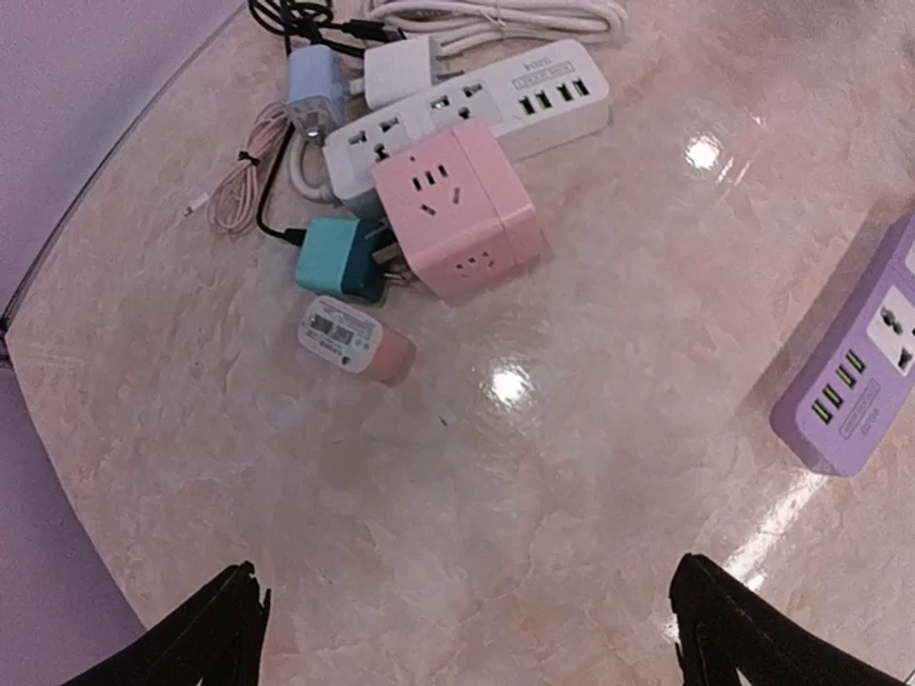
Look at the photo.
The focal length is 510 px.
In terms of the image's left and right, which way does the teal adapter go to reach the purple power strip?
right
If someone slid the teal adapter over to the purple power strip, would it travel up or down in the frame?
down
